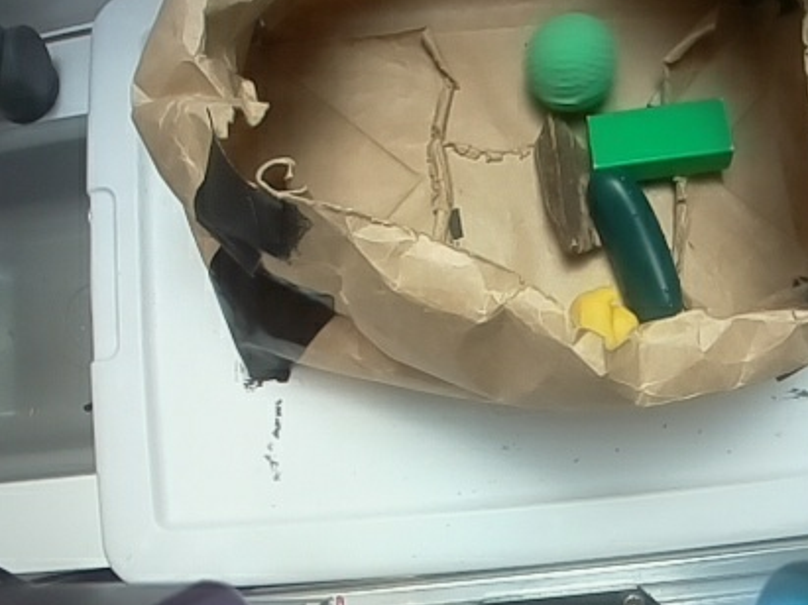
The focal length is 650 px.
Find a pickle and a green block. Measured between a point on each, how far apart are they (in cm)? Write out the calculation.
Pickle: at (637, 242), depth ≈ 26.4 cm
Green block: at (661, 140), depth ≈ 27.2 cm
Gap in the image plane ≈ 4.8 cm
Depth gap = 27.2 − 26.4 = 0.8 cm
Total distance = √(gap in the image plane² + depth gap²) = √(4.8² + 0.8²) = 4.9 cm
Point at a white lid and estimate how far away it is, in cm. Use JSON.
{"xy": [539, 464], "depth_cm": 28.3}
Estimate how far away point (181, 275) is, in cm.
29.5
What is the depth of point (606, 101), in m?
0.29
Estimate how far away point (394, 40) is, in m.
0.30
